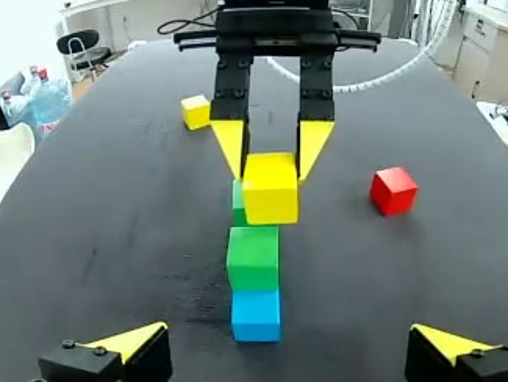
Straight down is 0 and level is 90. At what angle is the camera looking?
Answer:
47 degrees
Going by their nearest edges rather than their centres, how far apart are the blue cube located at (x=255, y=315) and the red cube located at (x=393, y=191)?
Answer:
135 mm
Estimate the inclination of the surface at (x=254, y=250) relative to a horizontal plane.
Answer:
1 degree
